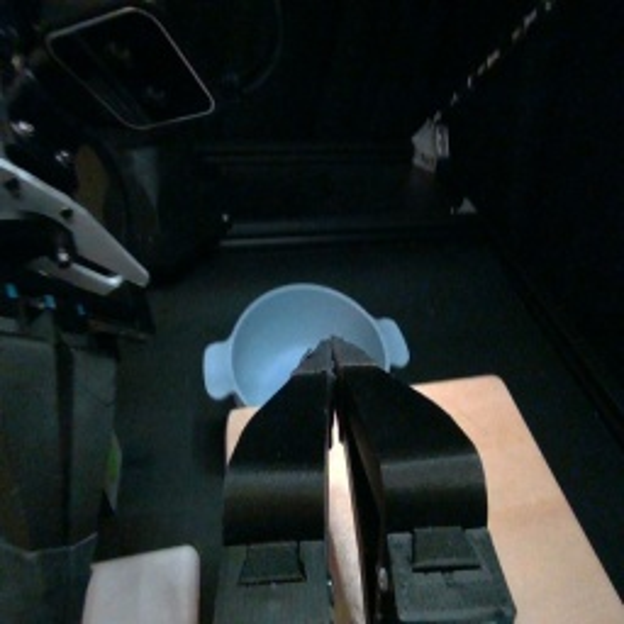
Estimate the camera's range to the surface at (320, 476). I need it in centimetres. 7.3 centimetres
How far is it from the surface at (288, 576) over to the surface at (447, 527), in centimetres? 3.0 centimetres
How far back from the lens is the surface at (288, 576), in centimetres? 6.8 centimetres
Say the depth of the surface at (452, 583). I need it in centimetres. 6.6 centimetres
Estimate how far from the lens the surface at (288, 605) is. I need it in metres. 0.065 metres
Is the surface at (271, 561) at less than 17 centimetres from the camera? Yes
